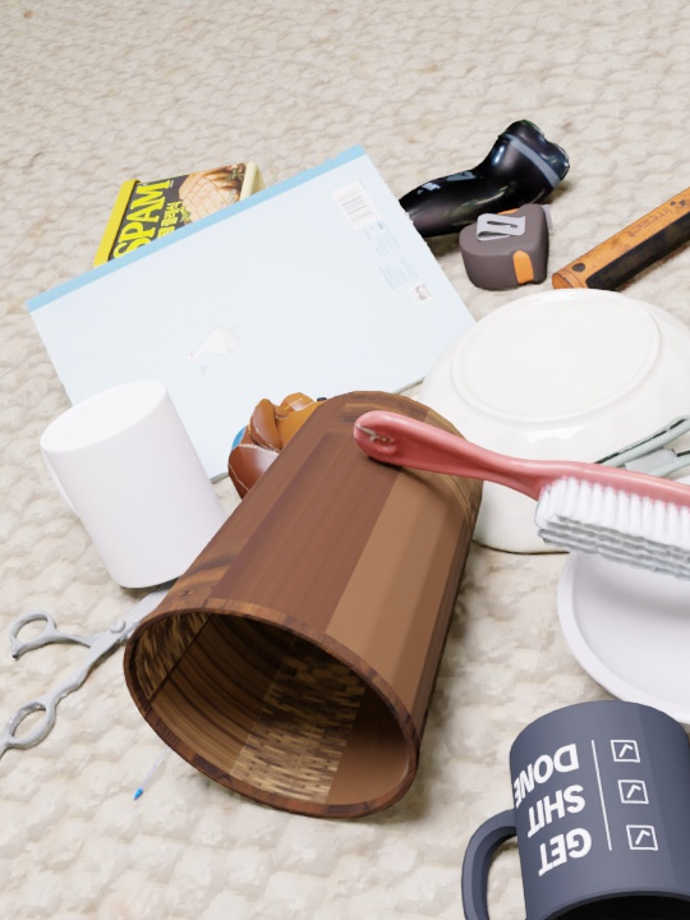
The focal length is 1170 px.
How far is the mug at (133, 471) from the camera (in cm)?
66.2
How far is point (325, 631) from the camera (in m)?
0.481
